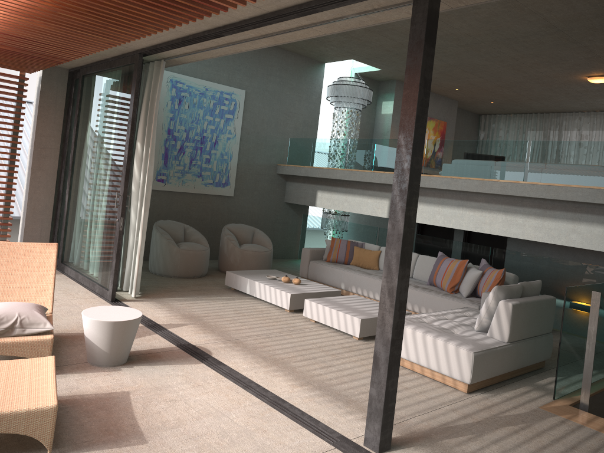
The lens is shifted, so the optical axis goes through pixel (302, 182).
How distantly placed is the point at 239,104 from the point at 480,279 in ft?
18.0

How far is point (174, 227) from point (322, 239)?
136 inches

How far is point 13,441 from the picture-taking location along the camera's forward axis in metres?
2.93

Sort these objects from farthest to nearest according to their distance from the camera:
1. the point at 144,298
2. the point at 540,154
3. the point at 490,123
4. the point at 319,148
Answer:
the point at 490,123 → the point at 319,148 → the point at 540,154 → the point at 144,298

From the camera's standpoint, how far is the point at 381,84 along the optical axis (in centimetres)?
1255

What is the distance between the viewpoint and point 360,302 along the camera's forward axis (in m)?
6.38

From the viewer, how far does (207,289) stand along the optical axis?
7248mm

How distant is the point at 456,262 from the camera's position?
22.8 feet

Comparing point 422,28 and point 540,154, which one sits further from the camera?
point 540,154

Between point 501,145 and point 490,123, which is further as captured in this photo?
point 490,123

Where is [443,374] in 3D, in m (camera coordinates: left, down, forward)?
(-1.23, 1.66, 4.51)

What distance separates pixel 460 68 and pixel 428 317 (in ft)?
22.0

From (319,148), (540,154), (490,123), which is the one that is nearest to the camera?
(540,154)

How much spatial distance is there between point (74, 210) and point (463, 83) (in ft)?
28.4

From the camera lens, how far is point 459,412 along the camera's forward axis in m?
3.99

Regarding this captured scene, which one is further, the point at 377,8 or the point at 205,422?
the point at 377,8

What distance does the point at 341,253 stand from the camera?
8399mm

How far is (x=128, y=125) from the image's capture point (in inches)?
239

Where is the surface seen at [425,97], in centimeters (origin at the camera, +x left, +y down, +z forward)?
(-78, -54, 327)

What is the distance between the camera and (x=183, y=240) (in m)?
8.35

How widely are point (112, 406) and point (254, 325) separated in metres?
2.36

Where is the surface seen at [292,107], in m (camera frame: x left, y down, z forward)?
(0.19, -1.57, 10.89)

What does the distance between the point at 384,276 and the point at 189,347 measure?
2333 millimetres
